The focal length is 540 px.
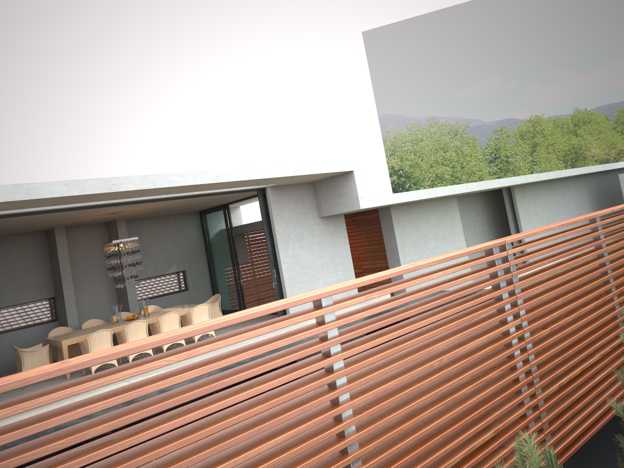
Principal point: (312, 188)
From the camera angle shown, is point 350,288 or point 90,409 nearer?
point 90,409

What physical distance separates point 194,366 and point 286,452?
637mm

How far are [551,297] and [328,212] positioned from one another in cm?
891

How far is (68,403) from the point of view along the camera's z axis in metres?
8.79

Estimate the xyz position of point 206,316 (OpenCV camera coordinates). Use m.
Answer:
(-2.36, 2.86, 12.07)

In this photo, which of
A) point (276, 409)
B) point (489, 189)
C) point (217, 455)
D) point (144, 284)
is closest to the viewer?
point (217, 455)

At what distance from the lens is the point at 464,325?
3.81 meters

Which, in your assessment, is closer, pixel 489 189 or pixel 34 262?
pixel 34 262

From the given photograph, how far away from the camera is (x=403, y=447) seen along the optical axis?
305 centimetres

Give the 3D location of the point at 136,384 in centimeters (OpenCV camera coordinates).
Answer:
(-74, 82, 227)

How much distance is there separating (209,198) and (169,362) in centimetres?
1119

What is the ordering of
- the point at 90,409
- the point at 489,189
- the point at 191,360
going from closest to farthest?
the point at 90,409
the point at 191,360
the point at 489,189

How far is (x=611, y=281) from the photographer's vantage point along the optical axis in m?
5.27

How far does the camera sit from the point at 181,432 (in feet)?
7.69

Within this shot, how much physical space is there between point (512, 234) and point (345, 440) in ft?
62.3

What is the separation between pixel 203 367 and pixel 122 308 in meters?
13.4

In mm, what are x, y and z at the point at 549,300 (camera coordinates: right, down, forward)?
(2008, 939, 4543)

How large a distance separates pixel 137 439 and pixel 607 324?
4554mm

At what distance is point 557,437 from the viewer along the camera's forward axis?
4103 mm

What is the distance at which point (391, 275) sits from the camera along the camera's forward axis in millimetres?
3234

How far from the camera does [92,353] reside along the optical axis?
2185mm

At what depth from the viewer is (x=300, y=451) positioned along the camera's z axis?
2.61 m

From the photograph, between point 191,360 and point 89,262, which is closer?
point 191,360
